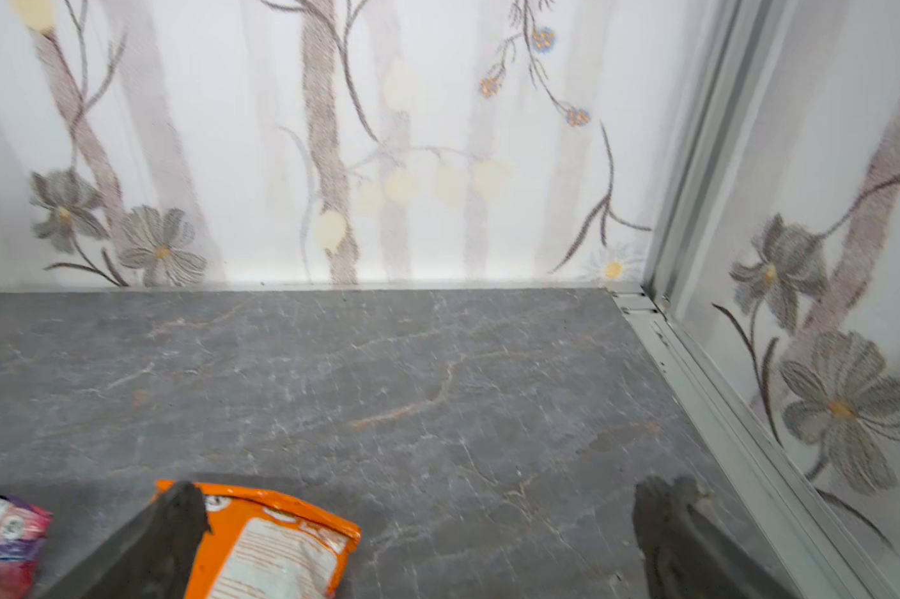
Need depth of the orange glossy packet from the camera. No need to be exact.
24cm
Sideways, where's the orange glossy packet compared to the fingertips? No need to be exact.
Left by 7cm
From the gripper's perspective, how far above or below its aim is the orange glossy packet? No need to be exact.
Down by 15cm
